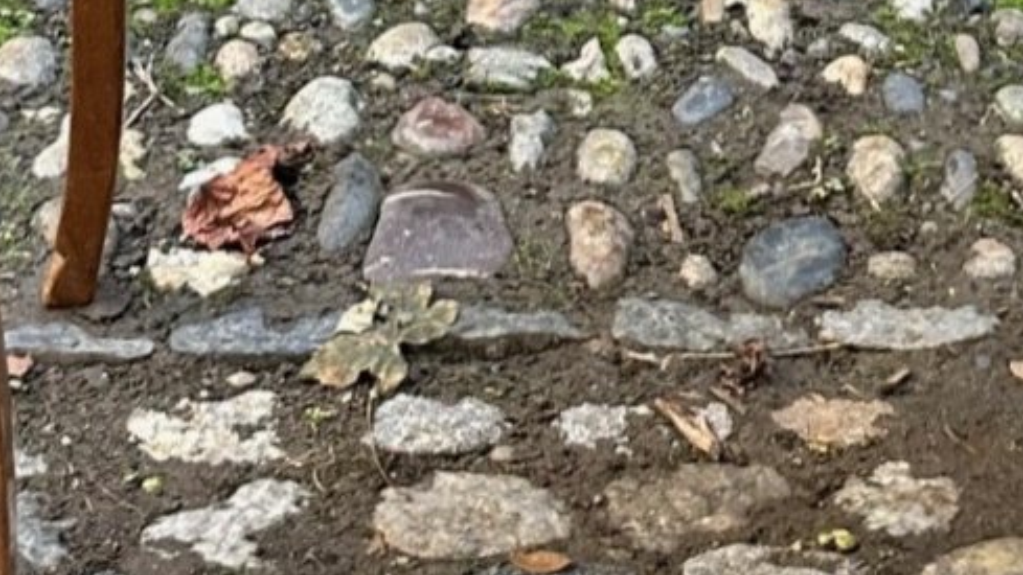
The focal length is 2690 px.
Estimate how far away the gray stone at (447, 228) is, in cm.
256.6
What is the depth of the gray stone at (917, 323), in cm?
249.0
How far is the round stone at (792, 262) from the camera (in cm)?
256.1
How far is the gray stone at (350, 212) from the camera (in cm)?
260.0
